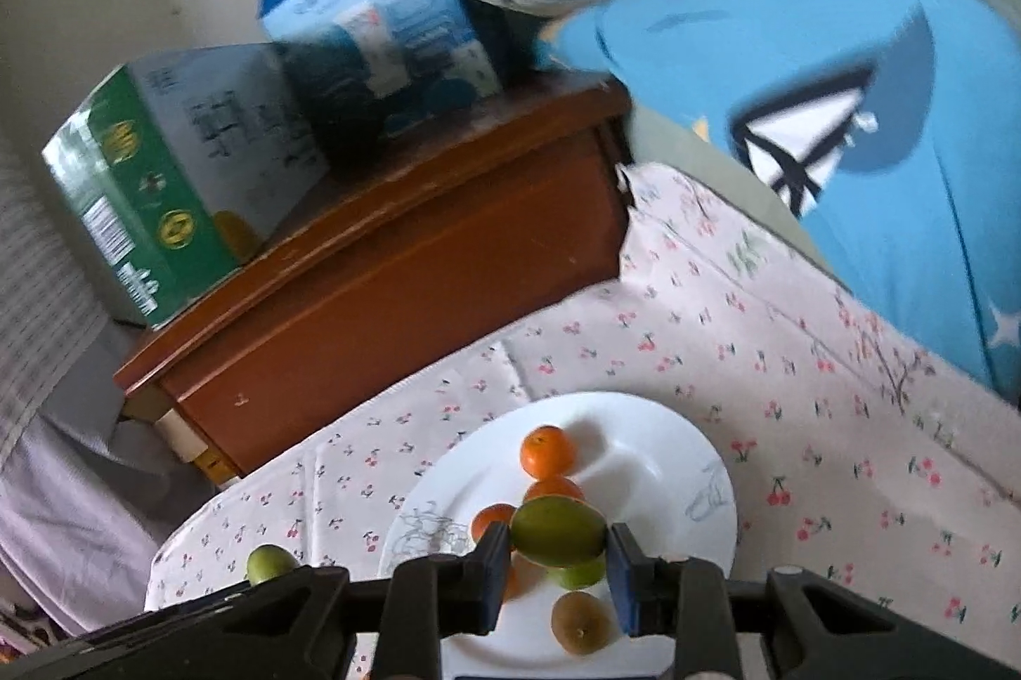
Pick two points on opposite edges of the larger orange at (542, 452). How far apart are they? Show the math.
Real span ≈ 3.1 cm
Endpoints: (520, 456), (573, 447)
Span in pixels = sqrt((573 - 520)^2 + (456 - 447)^2) = 54 px
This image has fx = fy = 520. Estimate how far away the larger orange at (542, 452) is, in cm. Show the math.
Depth = focal length * real span / span in pixels = 520 * 3.1 / 54 = 29.9 cm
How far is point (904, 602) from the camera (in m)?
0.179
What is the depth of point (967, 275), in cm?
13.4
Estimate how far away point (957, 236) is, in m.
0.128
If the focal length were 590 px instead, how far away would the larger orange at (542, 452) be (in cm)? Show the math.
Depth = focal length * real span / span in pixels = 590 * 3.1 / 54 = 33.9 cm
